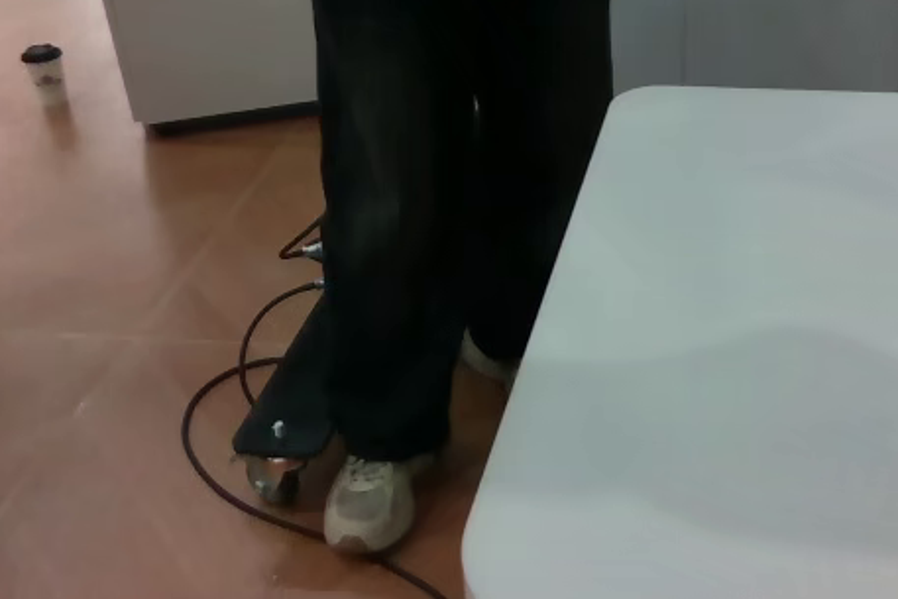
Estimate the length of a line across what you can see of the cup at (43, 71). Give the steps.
Real span ≈ 12.3 cm
Edge pixels: (41, 46), (47, 104)
Apparent span = √((47 − 41)² + (104 − 46)²) = 58 px
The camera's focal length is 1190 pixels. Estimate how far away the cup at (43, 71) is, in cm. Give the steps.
Distance = focal length × real span / apparent span = 1190 × 12.3 / 58 = 252.4 cm
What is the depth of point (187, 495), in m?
1.461
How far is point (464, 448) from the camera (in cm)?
152.5
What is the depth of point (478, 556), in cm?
38.1
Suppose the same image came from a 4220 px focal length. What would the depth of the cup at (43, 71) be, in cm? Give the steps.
Distance = focal length × real span / apparent span = 4220 × 12.3 / 58 = 894.9 cm
